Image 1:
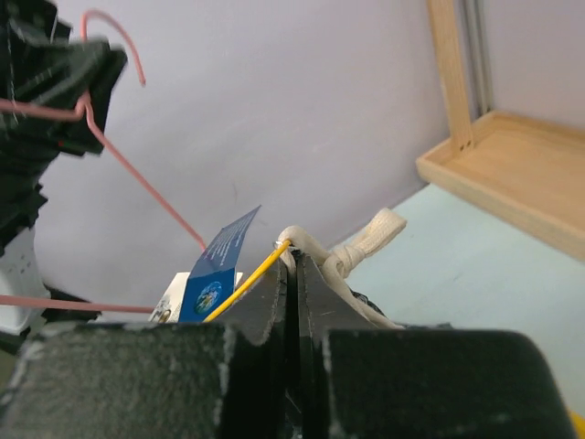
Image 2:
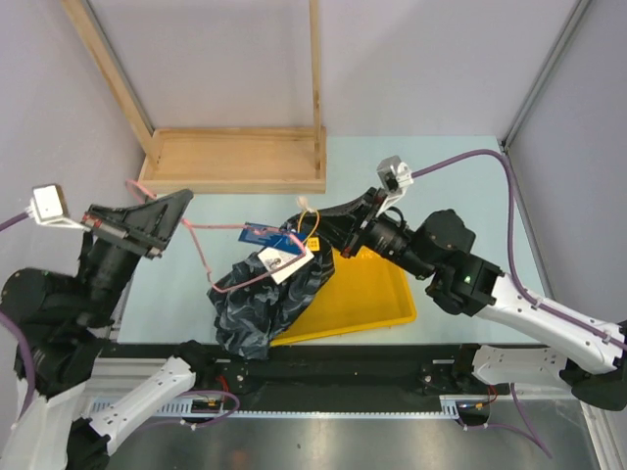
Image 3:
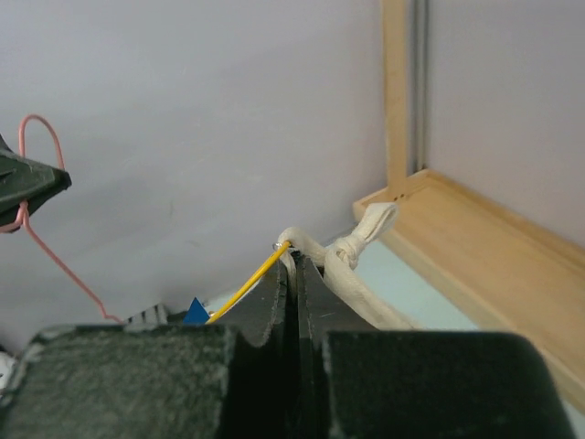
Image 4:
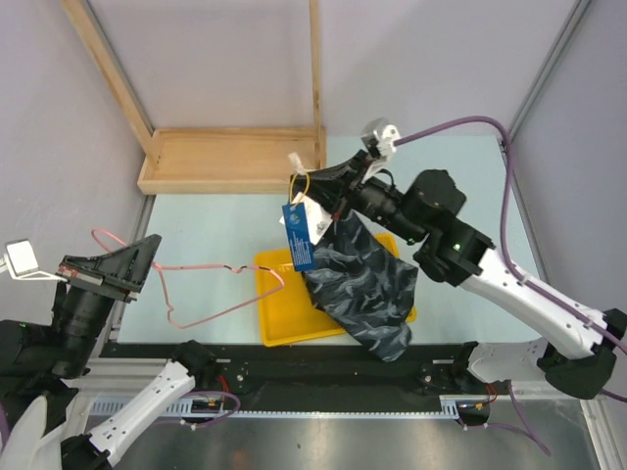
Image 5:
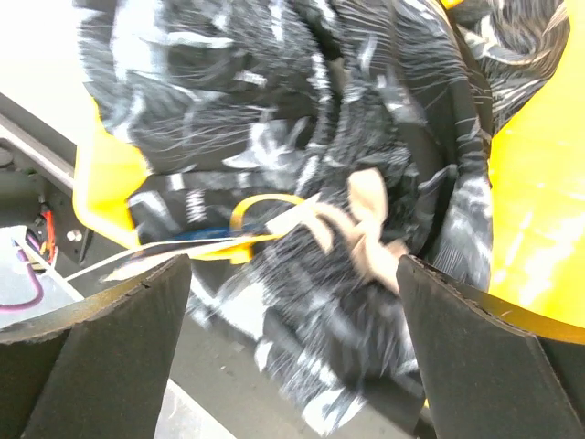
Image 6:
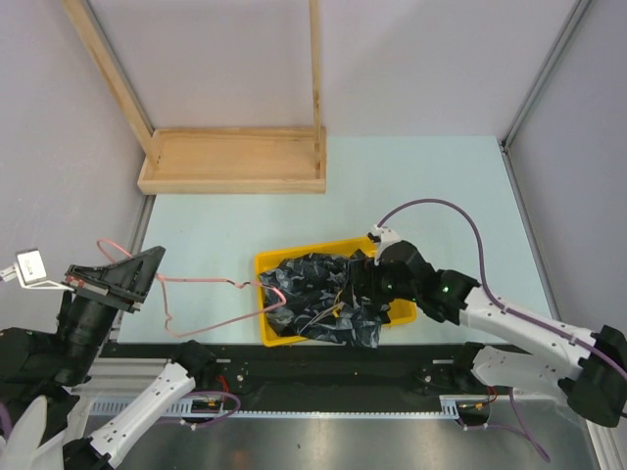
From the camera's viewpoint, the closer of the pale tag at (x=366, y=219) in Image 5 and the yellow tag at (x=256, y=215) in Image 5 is the pale tag.
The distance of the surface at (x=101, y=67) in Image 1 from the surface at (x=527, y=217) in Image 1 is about 642 mm.
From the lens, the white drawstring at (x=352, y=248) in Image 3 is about 157 mm away.
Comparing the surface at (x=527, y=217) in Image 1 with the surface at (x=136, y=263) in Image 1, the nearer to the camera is the surface at (x=527, y=217) in Image 1.
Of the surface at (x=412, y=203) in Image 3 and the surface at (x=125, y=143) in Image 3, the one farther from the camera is the surface at (x=412, y=203) in Image 3.
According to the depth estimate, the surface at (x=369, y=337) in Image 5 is 185 mm from the camera.
